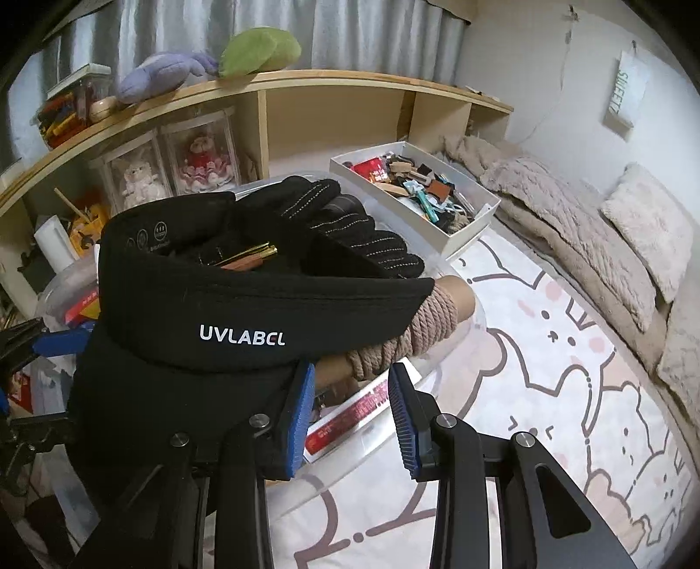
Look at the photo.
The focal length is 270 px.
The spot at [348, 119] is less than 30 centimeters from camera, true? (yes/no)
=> no
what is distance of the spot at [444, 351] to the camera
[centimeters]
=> That's 18.6 centimeters.
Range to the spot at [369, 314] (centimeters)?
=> The depth is 12.3 centimeters.
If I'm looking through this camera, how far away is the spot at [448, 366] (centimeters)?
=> Its depth is about 39.4 centimeters.
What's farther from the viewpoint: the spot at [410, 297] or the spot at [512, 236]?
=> It's the spot at [512, 236].
